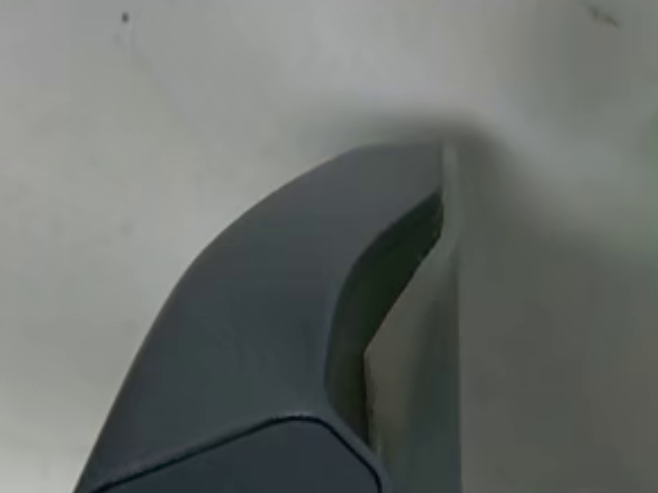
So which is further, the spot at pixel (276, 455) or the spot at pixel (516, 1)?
the spot at pixel (516, 1)
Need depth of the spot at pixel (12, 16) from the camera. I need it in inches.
approximately 6.8 in
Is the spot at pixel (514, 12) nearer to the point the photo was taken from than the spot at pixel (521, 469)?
yes
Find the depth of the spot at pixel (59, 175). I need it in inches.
approximately 7.5 in
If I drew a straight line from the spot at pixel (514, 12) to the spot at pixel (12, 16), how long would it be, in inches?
approximately 3.7 in
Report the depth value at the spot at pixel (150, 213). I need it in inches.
approximately 7.5 in
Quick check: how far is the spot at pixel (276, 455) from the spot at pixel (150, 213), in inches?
approximately 4.9 in
